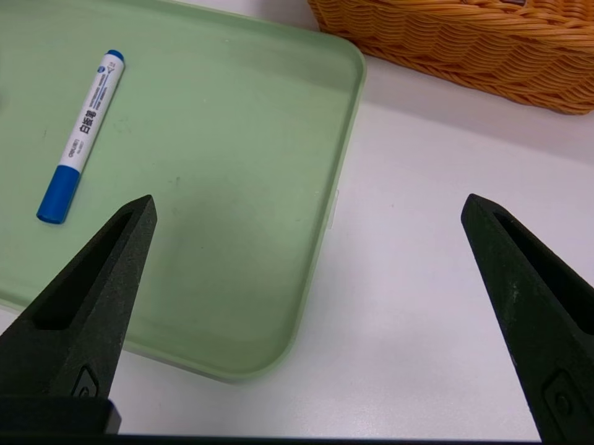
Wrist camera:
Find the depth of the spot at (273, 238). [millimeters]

270mm

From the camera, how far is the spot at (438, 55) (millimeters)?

309mm

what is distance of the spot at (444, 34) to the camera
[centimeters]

27.9cm

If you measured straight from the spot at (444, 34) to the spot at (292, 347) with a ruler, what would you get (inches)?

9.1in

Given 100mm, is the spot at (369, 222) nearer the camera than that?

no

